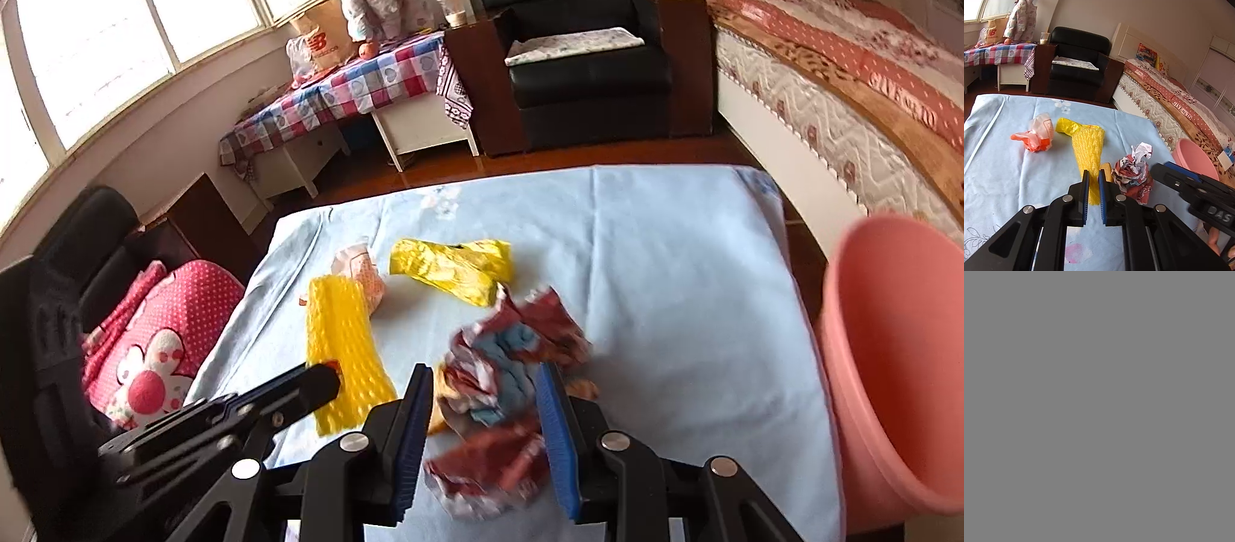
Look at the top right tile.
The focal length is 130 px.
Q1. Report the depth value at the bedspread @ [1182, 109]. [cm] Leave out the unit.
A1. 72.6

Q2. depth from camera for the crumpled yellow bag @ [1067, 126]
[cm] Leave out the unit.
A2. 23.5

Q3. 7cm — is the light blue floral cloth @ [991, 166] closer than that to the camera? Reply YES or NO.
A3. NO.

